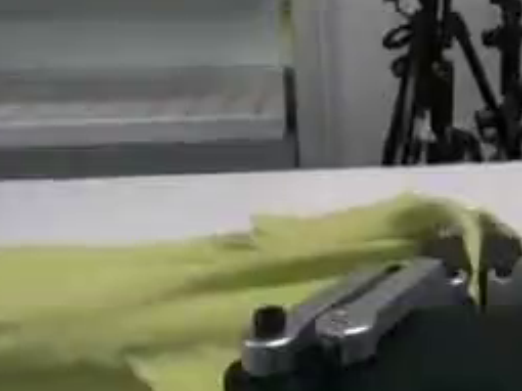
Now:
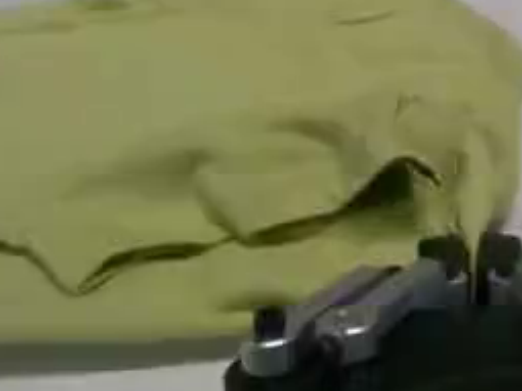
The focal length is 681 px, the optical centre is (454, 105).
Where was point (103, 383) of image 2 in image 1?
out of view
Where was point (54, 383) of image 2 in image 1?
out of view
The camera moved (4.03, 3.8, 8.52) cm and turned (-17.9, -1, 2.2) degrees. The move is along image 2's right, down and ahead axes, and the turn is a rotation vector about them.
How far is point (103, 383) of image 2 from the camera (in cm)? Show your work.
Same point in image 1: out of view, so can't triangulate
Estimated depth ≈ 19.4 cm
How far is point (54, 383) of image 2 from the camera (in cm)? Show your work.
Same point in image 1: out of view, so can't triangulate
Estimated depth ≈ 19.5 cm
